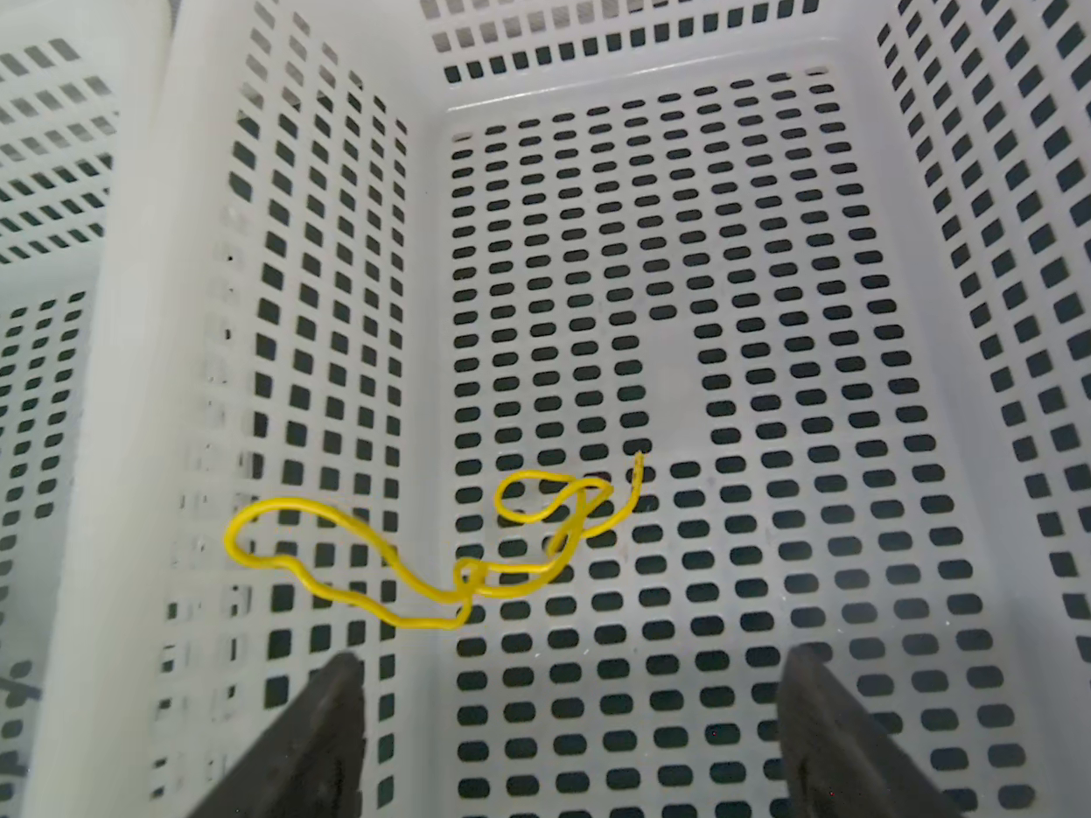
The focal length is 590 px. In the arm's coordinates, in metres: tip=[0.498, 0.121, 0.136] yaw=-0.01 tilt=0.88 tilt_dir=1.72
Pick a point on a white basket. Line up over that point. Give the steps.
White basket: pixel (747, 157)
Where the gripper would land: (624, 646)
Gap right in the image ≈ 0.059 m
Gap up in the image ≈ 0.171 m
Image right, in the arm's axes = (cos(yaw), sin(yaw)) = (cos(-0.01), sin(-0.01)) = (1.000, -0.010)
Image up, in the arm's axes = (-sin(yaw), cos(yaw)) = (0.010, 1.000)
Move = gap right × image right + gap up × image up = 0.059 × (1.000, -0.010) + 0.171 × (0.010, 1.000) = (0.061, 0.170) m
Goal = tip + move = (0.498, 0.121) + (0.061, 0.170) = (0.559, 0.291) m
Distance to move = √(0.061² + 0.170²) = 0.181 m
Already lined up (within 0.02 m)? 0.181 ≥ 0.02, so no
